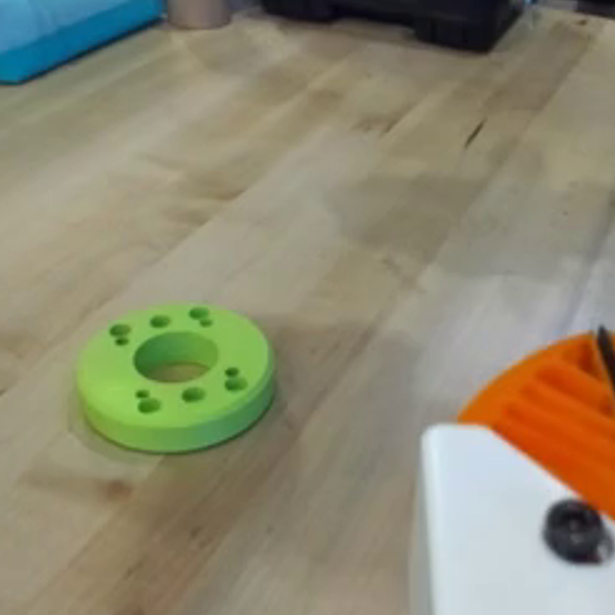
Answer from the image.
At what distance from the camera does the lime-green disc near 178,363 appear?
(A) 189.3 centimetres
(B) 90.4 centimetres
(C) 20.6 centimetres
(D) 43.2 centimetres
D
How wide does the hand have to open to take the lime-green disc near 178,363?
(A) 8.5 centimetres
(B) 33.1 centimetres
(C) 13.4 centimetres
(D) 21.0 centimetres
A
